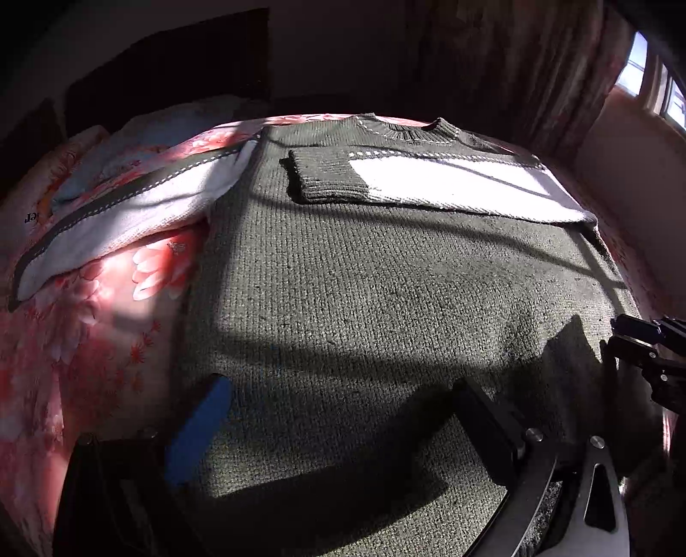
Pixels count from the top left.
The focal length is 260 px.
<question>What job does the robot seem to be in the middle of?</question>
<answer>It seems to be folding a piece of knitwear on a bed.</answer>
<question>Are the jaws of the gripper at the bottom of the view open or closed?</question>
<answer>Open</answer>
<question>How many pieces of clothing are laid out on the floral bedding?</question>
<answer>Just one</answer>
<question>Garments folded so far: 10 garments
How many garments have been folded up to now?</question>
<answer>So far, 10 garments have been folded.</answer>
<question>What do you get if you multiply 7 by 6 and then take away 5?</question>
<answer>You get 37.</answer>
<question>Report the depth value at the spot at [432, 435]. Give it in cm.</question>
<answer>10.1cm</answer>
